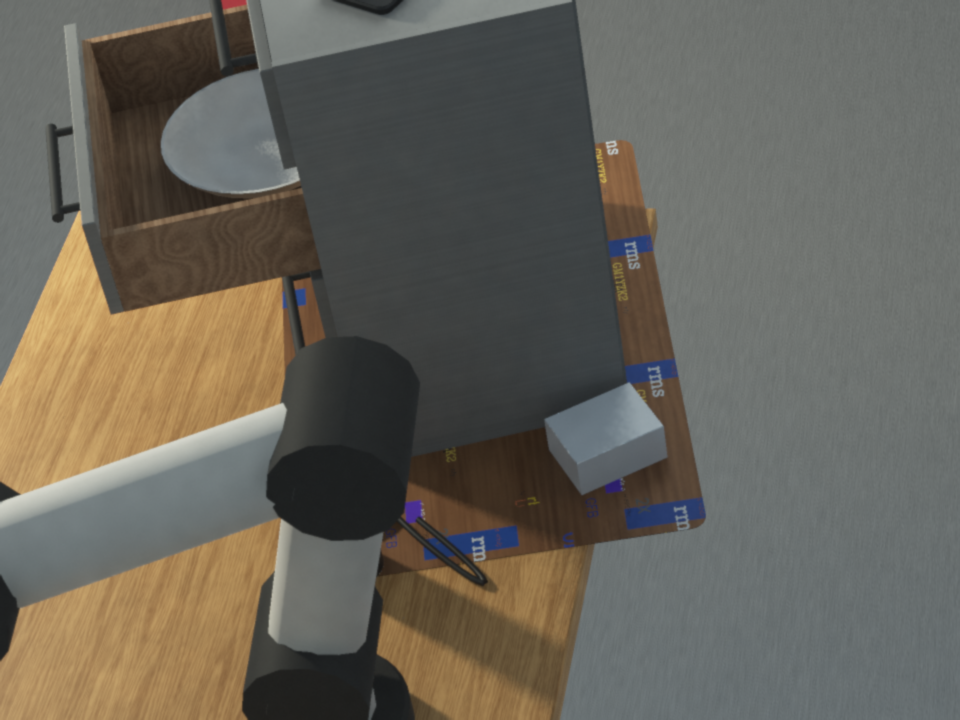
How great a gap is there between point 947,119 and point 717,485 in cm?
86.1

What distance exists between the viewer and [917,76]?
4050 mm

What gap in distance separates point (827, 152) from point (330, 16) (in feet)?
6.51

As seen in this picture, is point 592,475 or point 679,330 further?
point 679,330

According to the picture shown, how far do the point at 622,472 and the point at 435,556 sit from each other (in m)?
0.19

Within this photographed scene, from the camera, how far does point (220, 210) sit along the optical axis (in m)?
2.15

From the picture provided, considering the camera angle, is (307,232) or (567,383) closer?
(307,232)

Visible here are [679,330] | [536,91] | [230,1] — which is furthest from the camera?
[230,1]

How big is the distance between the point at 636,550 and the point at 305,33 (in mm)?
1473

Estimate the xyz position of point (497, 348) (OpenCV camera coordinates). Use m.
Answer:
(0.016, -0.011, 2.289)

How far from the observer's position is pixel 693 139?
4.01m

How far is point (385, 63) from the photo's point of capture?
80.85 inches

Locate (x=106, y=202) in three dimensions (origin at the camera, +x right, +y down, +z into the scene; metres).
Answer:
(-0.328, -0.139, 2.178)

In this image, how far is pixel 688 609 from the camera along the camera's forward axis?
330.1 centimetres

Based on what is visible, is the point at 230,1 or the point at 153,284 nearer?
the point at 153,284

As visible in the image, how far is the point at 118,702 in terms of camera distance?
2.19m

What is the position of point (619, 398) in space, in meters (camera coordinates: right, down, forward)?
(0.131, 0.036, 2.321)

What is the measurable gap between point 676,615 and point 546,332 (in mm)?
1092

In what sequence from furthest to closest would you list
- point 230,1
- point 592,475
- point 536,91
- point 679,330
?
point 230,1 → point 679,330 → point 592,475 → point 536,91

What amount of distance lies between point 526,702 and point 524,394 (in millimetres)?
332

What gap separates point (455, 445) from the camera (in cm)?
236.4

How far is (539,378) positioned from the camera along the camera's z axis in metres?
2.32

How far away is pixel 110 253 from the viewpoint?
2.15 metres
